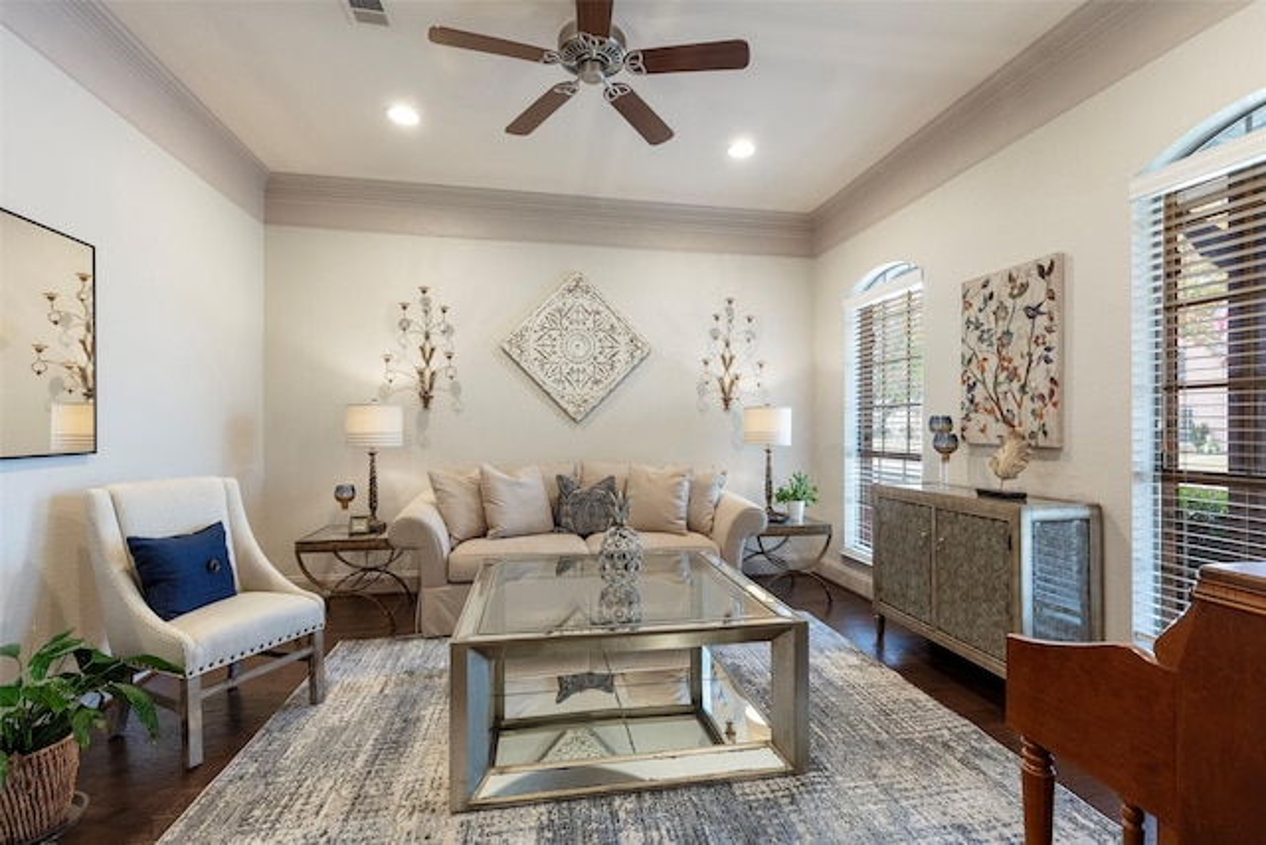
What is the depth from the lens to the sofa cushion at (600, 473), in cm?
411.7
